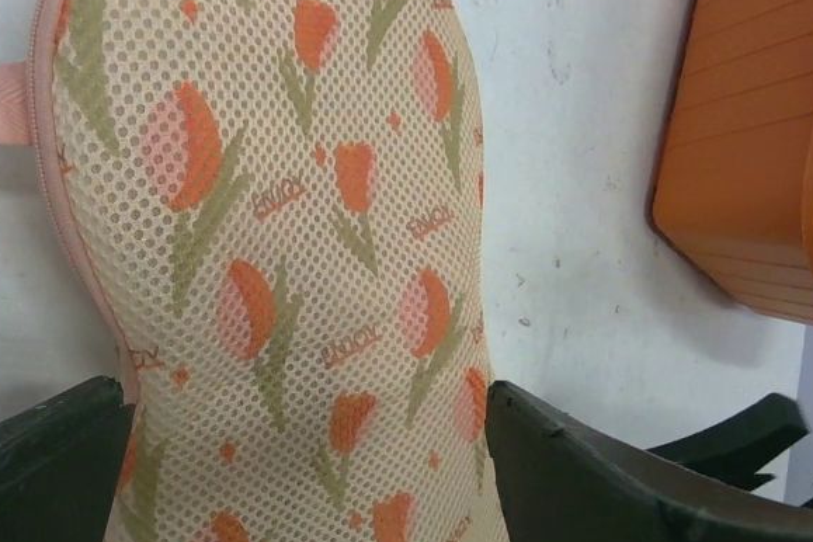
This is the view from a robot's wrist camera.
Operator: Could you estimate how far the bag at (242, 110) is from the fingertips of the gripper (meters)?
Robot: 0.075
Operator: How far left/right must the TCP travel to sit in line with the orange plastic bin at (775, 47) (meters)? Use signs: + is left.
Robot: -0.263
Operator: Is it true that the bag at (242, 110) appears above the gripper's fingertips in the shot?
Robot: yes
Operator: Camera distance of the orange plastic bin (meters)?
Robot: 0.346
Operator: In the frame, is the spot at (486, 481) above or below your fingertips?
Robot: below
